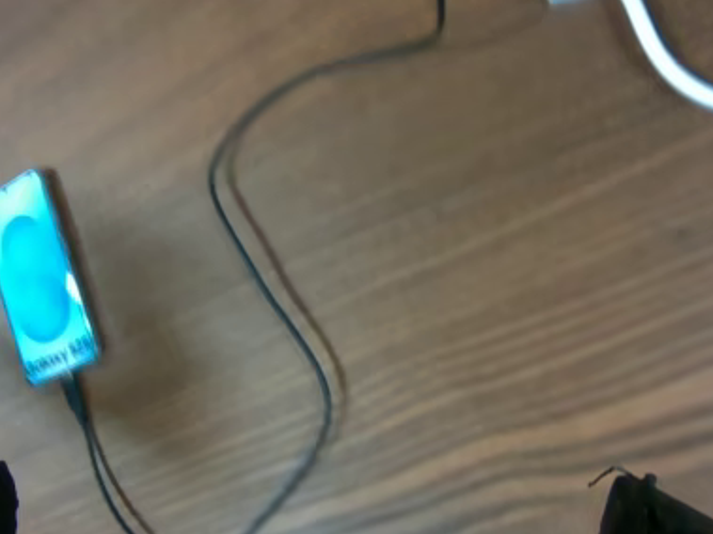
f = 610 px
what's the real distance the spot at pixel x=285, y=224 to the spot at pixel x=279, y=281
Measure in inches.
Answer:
1.4 inches
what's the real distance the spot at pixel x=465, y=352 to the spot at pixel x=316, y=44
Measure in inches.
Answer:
8.0 inches
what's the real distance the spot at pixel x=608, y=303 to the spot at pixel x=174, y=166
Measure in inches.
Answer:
10.8 inches
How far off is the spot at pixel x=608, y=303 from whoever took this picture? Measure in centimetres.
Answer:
32.3 centimetres
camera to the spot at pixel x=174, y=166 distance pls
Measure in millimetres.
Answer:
397 millimetres
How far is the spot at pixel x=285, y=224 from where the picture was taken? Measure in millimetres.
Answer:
373 millimetres
